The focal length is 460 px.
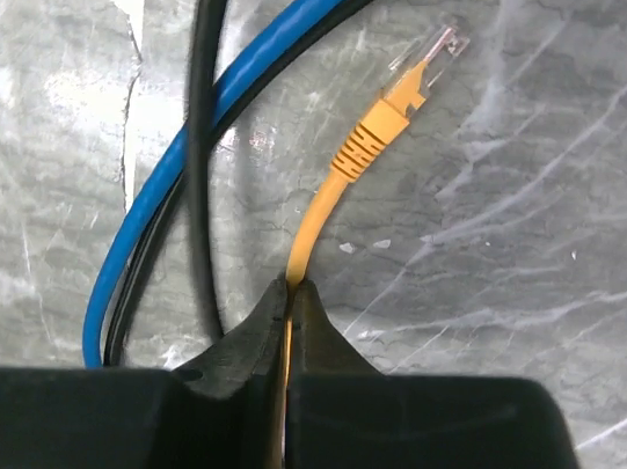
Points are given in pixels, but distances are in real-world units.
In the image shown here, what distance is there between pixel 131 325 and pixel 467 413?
0.157m

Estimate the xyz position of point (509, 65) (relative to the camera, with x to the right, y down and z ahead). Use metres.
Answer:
(0.047, -0.041, 0.110)

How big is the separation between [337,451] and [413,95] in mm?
96

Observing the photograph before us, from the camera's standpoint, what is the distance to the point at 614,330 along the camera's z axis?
146 millimetres

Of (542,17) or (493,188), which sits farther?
(493,188)

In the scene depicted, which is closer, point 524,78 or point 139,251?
point 524,78

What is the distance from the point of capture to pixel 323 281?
148 millimetres

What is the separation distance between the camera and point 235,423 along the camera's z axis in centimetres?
4.7

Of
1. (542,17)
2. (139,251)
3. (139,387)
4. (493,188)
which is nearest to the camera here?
(139,387)

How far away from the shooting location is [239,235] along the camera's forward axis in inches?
5.60

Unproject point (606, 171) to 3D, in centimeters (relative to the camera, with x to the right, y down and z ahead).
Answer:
(7.8, -1.7, 12.0)

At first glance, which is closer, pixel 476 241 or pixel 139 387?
pixel 139 387

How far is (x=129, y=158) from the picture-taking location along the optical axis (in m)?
0.132

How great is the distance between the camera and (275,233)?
140 mm

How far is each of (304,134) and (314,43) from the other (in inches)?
0.92

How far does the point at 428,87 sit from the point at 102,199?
0.332ft

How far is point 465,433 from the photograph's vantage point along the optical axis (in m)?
0.031

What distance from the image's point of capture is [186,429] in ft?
0.125

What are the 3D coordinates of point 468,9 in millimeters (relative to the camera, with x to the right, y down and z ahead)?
(36, -52, 105)

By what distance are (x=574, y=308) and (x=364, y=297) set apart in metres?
0.066

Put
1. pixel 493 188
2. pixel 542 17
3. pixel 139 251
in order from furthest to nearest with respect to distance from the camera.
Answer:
pixel 139 251 → pixel 493 188 → pixel 542 17

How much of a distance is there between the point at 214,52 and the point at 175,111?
21mm

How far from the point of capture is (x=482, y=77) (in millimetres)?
112
